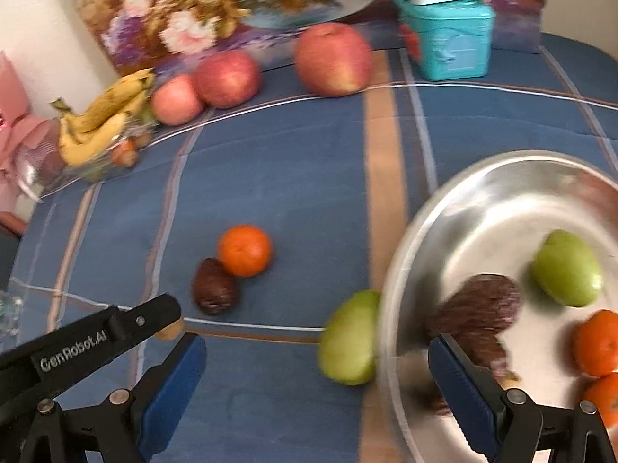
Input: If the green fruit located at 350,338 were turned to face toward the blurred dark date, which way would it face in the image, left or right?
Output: Right
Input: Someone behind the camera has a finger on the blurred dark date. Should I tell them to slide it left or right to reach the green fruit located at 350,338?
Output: Left
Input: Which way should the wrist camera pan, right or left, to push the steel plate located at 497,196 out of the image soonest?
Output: Left
